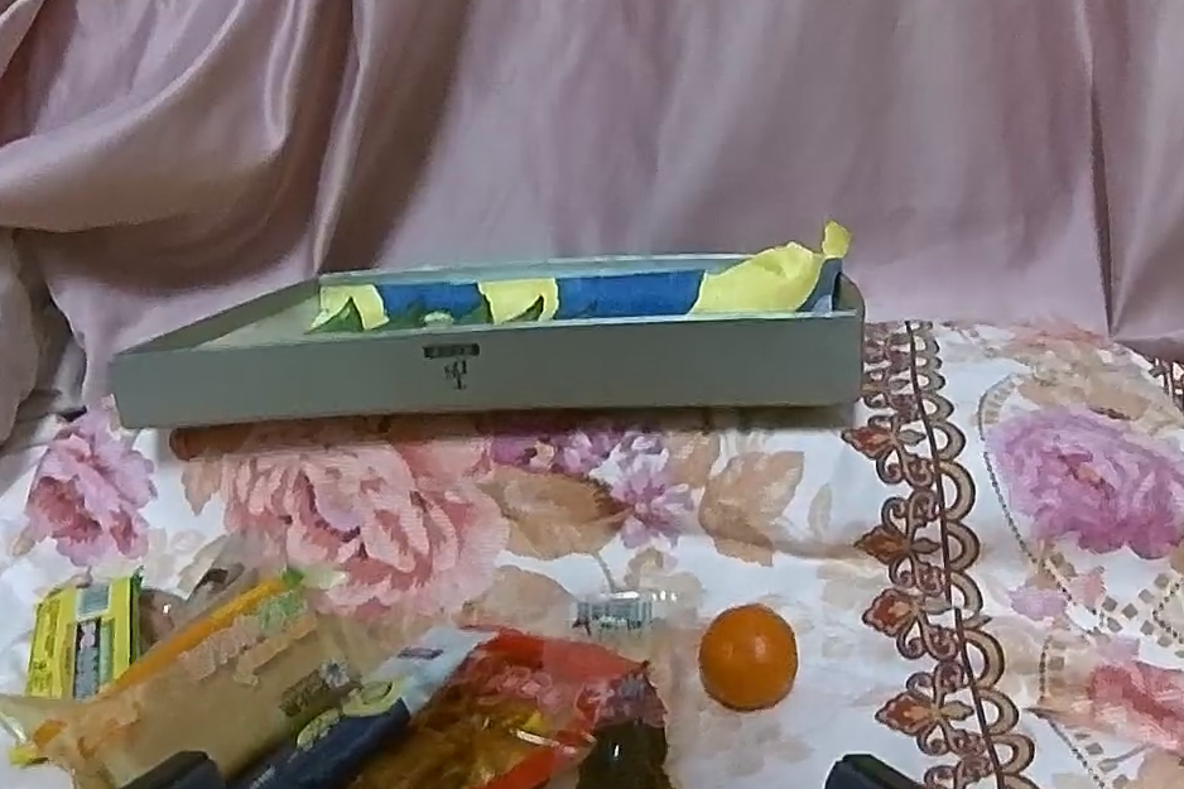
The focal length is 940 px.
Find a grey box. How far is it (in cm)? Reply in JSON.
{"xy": [249, 362], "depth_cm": 39.6}
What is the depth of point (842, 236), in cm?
53.4
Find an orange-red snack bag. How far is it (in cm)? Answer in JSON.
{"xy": [515, 716], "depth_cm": 29.1}
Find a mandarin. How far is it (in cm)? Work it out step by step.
Pixel: (747, 659)
Opposite edges: (747, 605), (747, 710)
Apparent size = 710 − 605 = 105 px
Actual size ≈ 3.7 cm
Distance = focal length × actual size / apparent size = 940 × 3.7 / 105 = 33.1 cm
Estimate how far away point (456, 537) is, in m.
0.416
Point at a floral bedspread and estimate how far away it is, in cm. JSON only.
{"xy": [1097, 585], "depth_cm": 32.0}
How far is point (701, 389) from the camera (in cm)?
36.0
